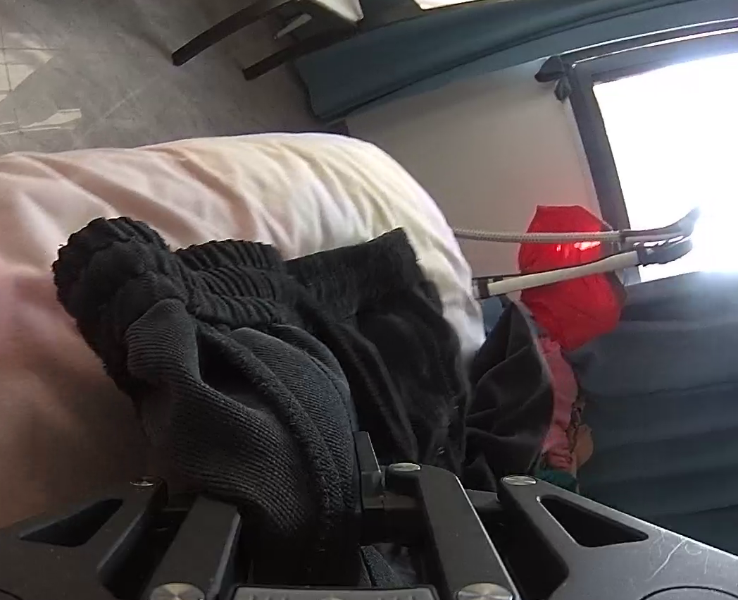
Query: I'd like the distance from the camera to the point at [662, 189]. (in metres)
Result: Its depth is about 1.66 m.
Query: the camera and the point at [557, 142] less than 0.9 m apart? (Y/N)
Result: N
Query: What is the true 3D distance from the point at [496, 236] to the point at [700, 367]? (in metres)
Result: The distance is about 0.96 m.
Query: Where along the depth axis is the point at [263, 118], counting from the camera? (in metres)
Result: Roughly 1.59 m from the viewpoint.
Query: Guess how far the point at [48, 323] is from the lens. (in metres)
Result: About 0.19 m from the camera.
Query: How much distance separates the camera from the point at [610, 415]? (in metres)
Result: About 1.76 m from the camera.
Query: how far is the point at [662, 189] from the point at [48, 323] in real life
(in metres)
Result: Just about 1.94 m.
